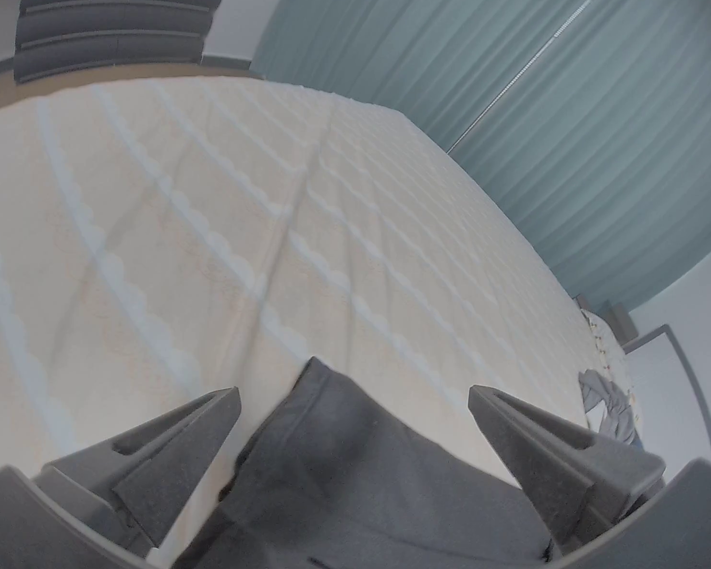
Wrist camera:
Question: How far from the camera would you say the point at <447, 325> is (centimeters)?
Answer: 29.8 centimeters

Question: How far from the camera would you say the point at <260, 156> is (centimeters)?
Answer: 27.3 centimeters

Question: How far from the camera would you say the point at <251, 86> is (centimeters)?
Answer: 35.6 centimeters

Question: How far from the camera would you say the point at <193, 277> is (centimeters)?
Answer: 15.6 centimeters

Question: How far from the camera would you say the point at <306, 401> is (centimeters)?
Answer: 15.7 centimeters

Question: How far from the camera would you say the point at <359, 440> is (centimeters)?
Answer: 15.7 centimeters

